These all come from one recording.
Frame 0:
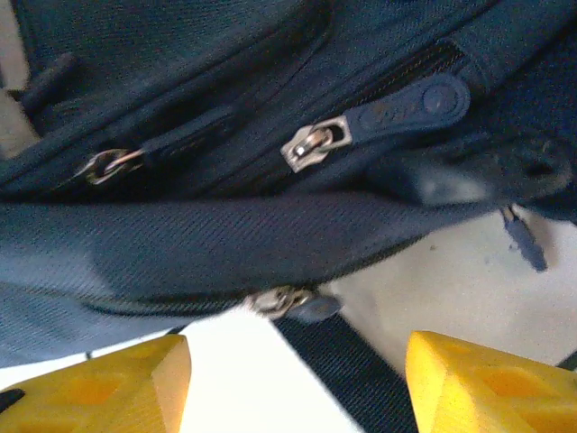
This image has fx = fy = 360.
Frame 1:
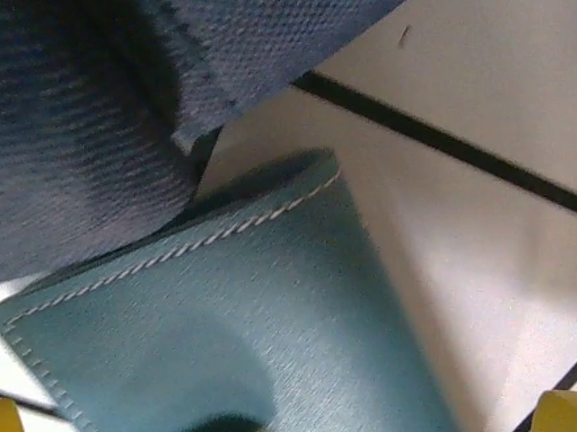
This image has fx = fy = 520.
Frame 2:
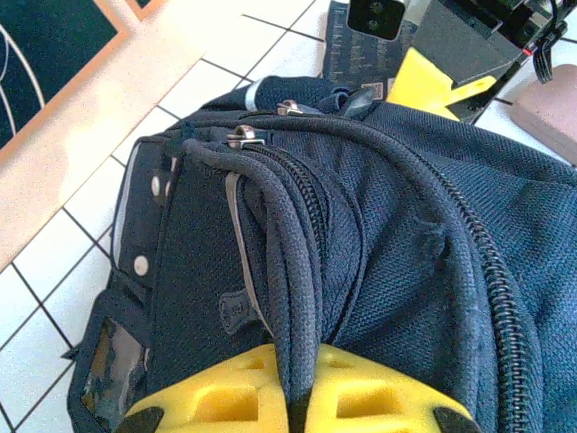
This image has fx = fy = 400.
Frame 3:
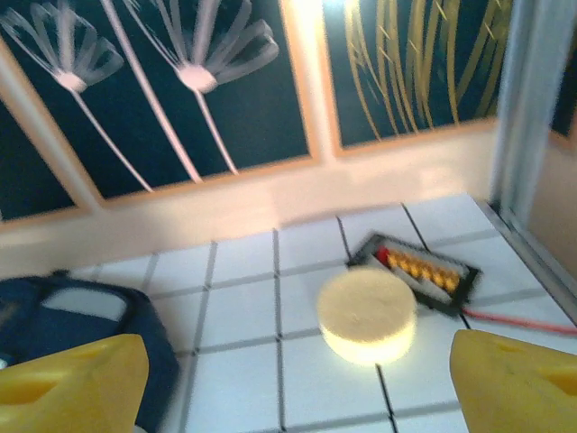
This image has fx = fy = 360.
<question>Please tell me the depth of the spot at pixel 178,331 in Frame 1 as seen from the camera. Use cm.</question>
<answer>9.4</answer>
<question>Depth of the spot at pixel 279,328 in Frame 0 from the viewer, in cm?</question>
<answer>14.7</answer>
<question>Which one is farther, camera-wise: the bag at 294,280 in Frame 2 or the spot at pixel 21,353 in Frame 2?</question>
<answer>spot at pixel 21,353 in Frame 2</answer>
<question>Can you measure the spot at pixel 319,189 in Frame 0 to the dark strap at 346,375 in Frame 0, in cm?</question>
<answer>7.6</answer>
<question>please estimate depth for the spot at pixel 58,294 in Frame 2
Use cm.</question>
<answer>48.3</answer>
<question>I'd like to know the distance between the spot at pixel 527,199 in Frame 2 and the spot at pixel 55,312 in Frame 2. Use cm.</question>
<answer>51.4</answer>
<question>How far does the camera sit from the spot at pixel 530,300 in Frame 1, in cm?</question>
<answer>11.3</answer>
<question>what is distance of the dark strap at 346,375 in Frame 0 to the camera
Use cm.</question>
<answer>13.3</answer>
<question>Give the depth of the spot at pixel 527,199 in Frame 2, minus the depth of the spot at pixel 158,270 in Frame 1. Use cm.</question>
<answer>3.8</answer>
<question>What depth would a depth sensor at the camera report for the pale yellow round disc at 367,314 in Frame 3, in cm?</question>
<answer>36.3</answer>
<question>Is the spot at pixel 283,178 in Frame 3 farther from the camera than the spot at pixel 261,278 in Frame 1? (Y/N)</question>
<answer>Y.</answer>
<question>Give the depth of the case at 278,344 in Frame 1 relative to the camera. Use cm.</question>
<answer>9.5</answer>
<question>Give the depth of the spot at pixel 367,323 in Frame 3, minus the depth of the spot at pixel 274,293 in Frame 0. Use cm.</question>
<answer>26.5</answer>
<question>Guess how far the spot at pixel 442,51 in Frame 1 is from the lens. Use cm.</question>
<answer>9.1</answer>
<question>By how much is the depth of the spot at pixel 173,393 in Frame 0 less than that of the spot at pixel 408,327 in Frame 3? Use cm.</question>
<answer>26.3</answer>
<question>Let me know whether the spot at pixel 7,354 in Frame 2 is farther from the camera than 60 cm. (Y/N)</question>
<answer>N.</answer>
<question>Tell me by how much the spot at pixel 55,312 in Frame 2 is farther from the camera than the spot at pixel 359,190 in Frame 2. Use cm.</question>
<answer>36.2</answer>
